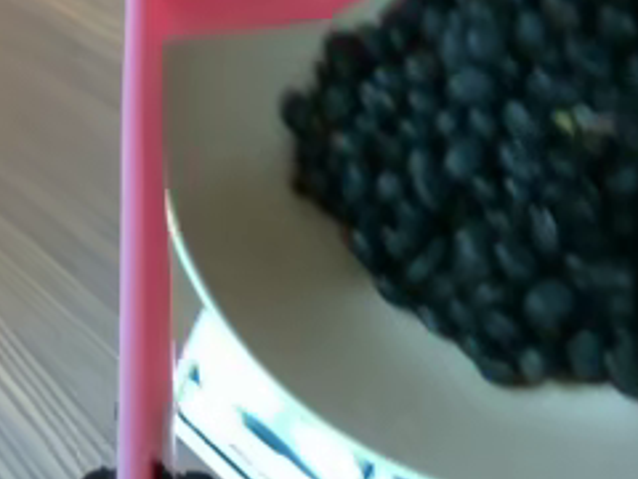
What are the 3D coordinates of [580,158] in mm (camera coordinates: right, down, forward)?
(53, -17, 193)

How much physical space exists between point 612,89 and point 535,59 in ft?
0.057

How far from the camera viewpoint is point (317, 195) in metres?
0.216

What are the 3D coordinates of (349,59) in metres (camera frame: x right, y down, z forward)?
(0.007, -0.045, 0.219)

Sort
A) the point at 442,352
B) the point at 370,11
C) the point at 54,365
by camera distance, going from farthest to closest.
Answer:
the point at 54,365, the point at 370,11, the point at 442,352

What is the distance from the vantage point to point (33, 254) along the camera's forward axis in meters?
0.346

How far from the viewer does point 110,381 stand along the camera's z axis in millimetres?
320

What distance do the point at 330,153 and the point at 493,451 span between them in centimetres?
8.2

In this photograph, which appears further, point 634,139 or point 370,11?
point 370,11

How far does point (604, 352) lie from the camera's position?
0.620ft

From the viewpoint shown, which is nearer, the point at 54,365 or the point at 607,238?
the point at 607,238

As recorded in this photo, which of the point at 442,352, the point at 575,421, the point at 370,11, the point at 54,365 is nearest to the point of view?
the point at 575,421

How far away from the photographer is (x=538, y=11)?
200mm

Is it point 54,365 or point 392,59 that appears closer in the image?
point 392,59

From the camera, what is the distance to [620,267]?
0.185 m

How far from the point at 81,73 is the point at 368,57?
16.7 cm

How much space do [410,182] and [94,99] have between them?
0.177 m

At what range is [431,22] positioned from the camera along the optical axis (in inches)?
8.52

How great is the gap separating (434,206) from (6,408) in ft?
0.733

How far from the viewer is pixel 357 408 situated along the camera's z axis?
171mm

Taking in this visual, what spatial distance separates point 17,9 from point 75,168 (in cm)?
8.9

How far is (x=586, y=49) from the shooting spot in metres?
0.193

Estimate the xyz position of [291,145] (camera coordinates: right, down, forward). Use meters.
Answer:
(-0.008, -0.024, 0.219)
